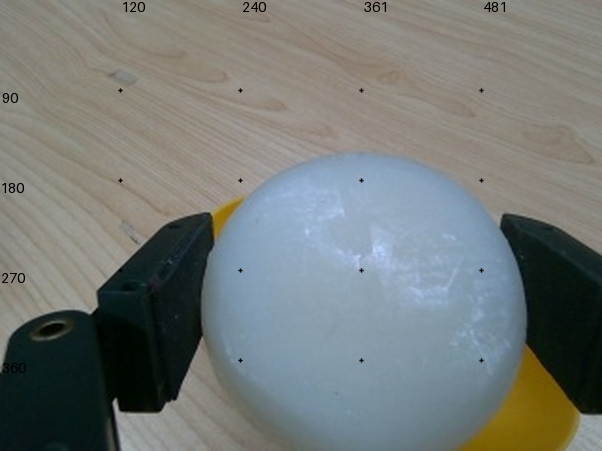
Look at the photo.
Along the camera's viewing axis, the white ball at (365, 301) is 0.073 m out.
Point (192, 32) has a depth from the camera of 0.298 m.
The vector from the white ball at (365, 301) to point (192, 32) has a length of 0.287 m.
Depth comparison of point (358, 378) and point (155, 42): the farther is point (155, 42).
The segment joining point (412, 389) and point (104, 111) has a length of 0.263 m.
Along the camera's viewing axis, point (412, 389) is 0.069 m out.
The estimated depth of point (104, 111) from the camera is 0.265 m.
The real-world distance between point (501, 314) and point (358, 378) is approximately 0.029 m.
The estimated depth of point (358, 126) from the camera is 0.237 m.
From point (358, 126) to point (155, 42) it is 0.167 m.
